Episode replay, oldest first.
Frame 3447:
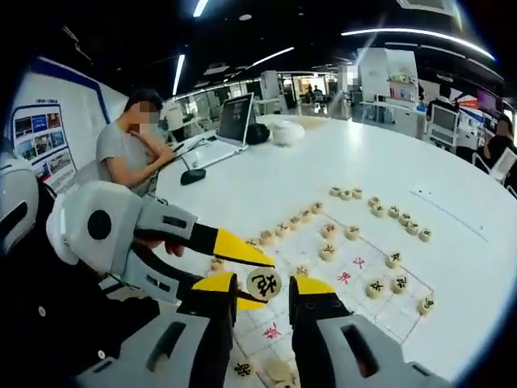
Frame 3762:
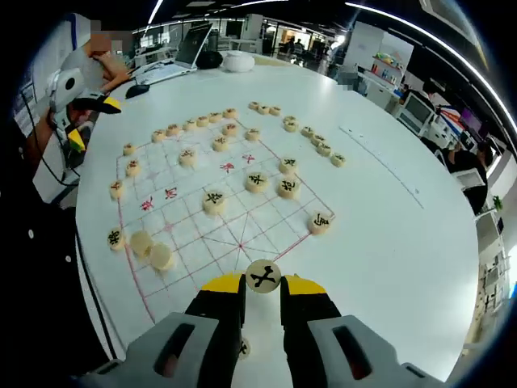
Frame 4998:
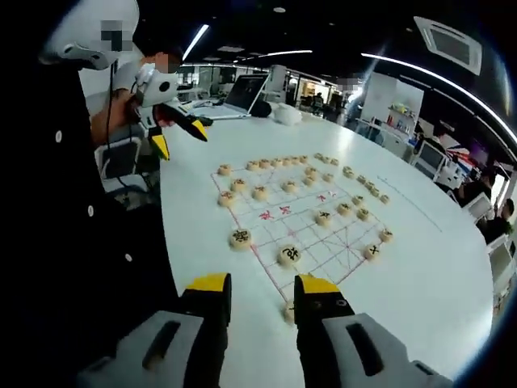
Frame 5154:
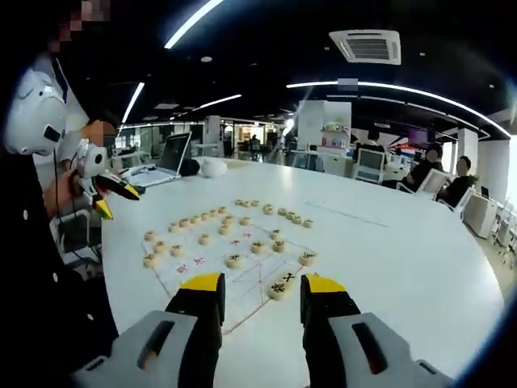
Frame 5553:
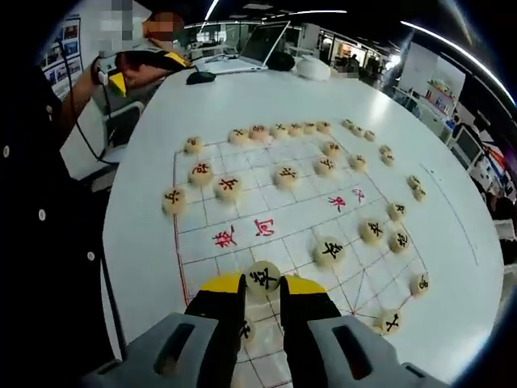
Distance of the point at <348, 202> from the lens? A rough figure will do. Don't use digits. eighteen centimetres
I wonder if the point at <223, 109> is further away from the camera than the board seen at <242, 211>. yes
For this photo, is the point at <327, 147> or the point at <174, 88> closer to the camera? the point at <327, 147>
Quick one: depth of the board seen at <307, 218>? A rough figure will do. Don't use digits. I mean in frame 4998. twenty-six centimetres
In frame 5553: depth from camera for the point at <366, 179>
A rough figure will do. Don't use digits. twenty centimetres
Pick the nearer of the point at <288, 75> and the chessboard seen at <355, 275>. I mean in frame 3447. the chessboard seen at <355, 275>
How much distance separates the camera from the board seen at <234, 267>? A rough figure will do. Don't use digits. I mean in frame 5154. twenty-six centimetres
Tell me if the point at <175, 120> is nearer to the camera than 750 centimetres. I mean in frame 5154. yes
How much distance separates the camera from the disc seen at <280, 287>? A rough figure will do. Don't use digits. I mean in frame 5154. twenty-one centimetres
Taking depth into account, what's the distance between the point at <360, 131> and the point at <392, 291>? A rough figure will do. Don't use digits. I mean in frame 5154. six hundred fourteen centimetres
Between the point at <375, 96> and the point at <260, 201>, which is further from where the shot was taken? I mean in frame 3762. the point at <375, 96>
